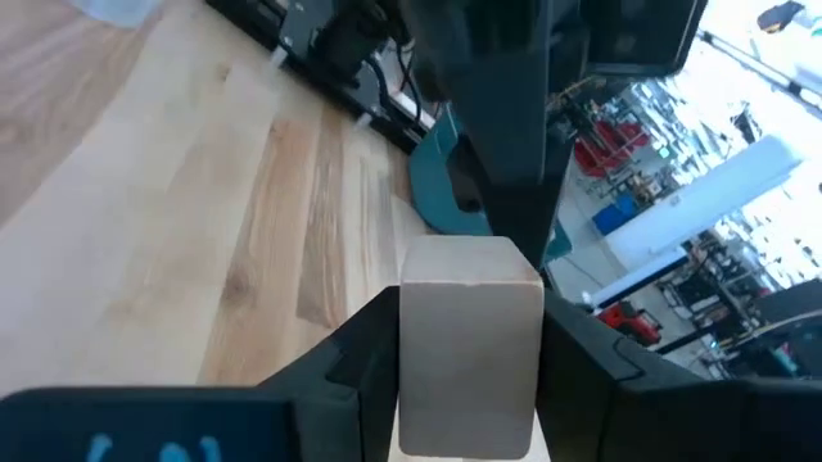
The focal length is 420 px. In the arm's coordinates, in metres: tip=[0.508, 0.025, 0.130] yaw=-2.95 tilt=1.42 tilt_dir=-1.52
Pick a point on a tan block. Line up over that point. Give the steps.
Tan block: at (469, 327)
Going straight down, the gripper lands at: (456, 301)
Offset right in the image ≈ -0.007 m (measured parallel to the ground, though from here the point appears right of the landing spot)
Offset up in the image ≈ -0.021 m
Image right, in the arm's axes = (cos(yaw), sin(yaw)) = (cos(-2.95), sin(-2.95)) = (-0.982, -0.190)
Image up, in the arm's axes = (-sin(yaw), cos(yaw)) = (0.190, -0.982)
Move = offset right · image right + offset up · image up = -0.007 · (-0.982, -0.190) + (-0.021) · (0.190, -0.982) = (0.003, 0.022) m
Goal = tip + move = (0.508, 0.025) + (0.003, 0.022) = (0.511, 0.047) m
Length of the move = √(0.003² + 0.022²) = 0.022 m
Already lined up (within 0.02 m)? 0.022 ≥ 0.02, so no
